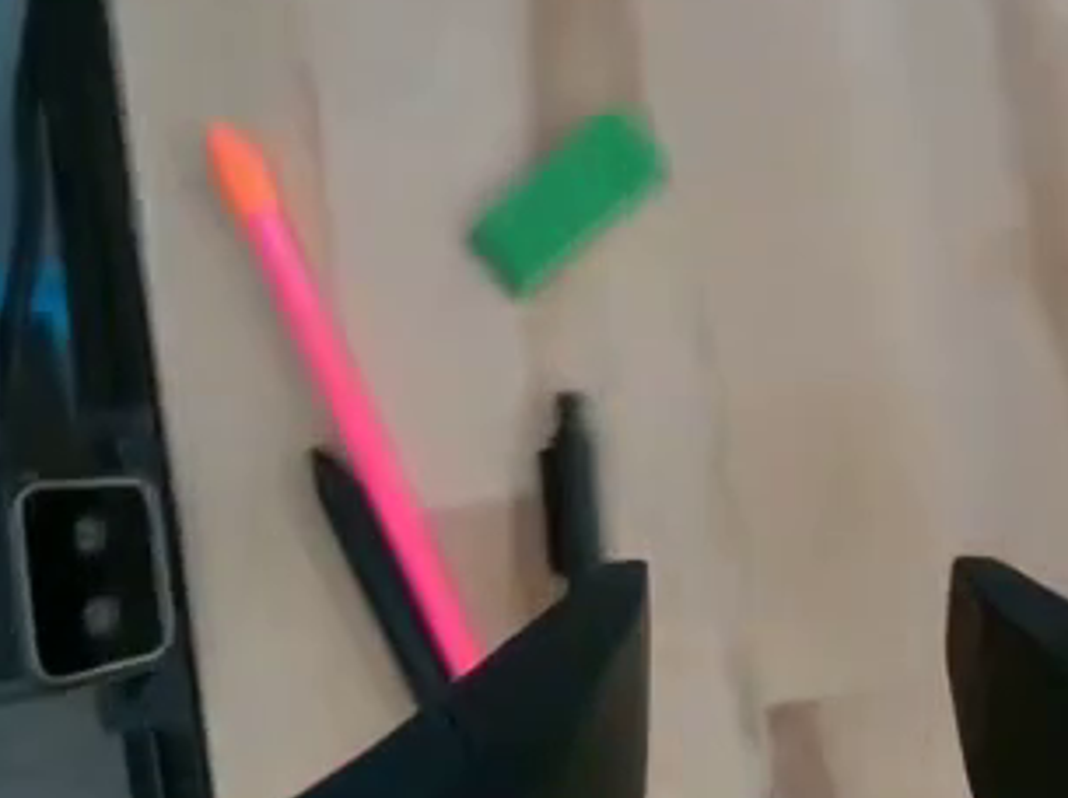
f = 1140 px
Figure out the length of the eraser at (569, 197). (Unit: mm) 52 mm
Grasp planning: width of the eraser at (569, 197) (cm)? 2.4 cm
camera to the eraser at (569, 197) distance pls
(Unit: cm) 27.0 cm
